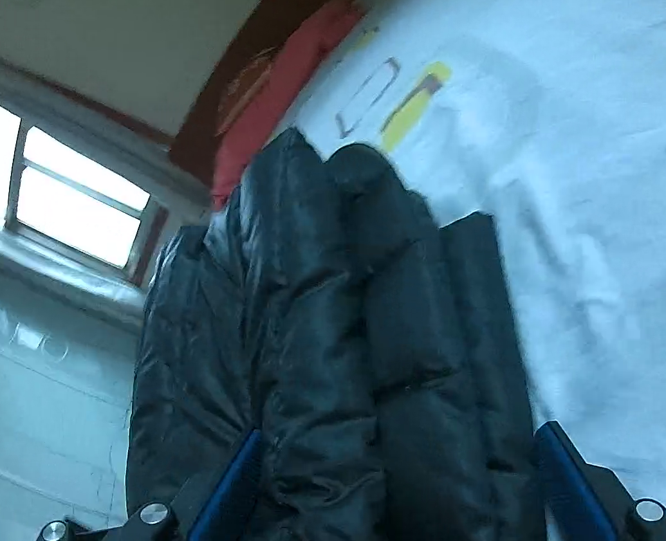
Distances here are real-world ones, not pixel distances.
The point at 101,240 lies at a distance from the point at 117,492 of about 1.6 meters.
Along the optical axis, the red pillow at 280,89 is offset behind the jacket at 330,315 by 1.1 meters.
The distance from the camera to the point at 178,174 is 1.9 meters.
Looking through the camera, the point at 244,22 is about 1.5 meters away.
